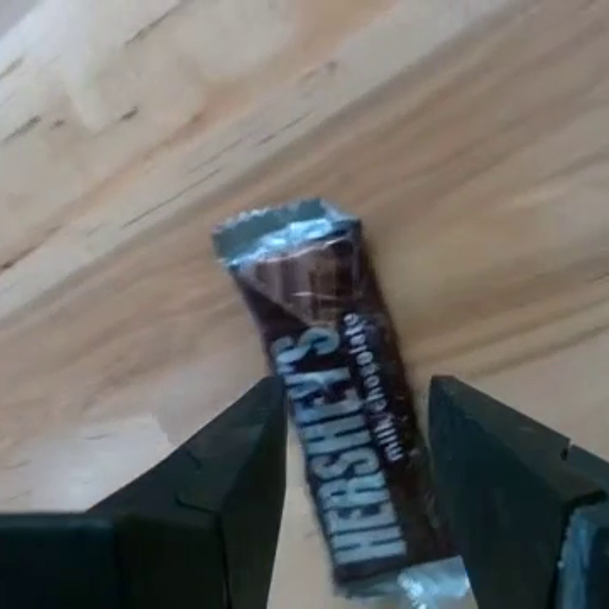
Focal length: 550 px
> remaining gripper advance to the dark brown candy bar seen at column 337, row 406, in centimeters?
0.8
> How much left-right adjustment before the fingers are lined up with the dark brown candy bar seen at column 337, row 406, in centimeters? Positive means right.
-0.6
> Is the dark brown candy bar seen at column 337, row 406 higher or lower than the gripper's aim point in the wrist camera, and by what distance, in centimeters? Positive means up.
-0.6
